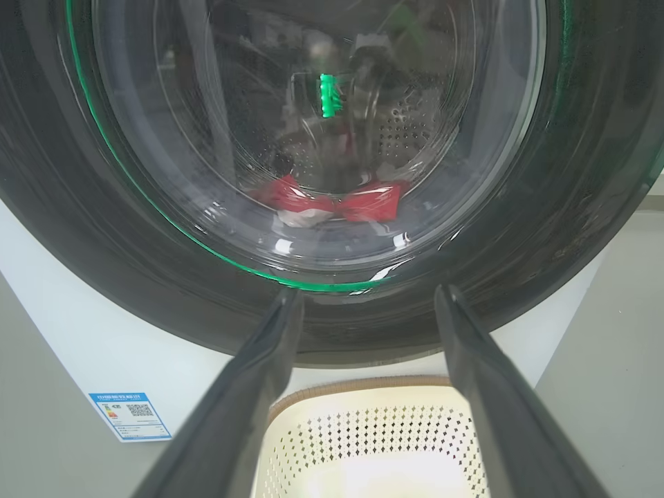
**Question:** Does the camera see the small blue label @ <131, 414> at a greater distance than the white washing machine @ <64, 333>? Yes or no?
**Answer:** yes

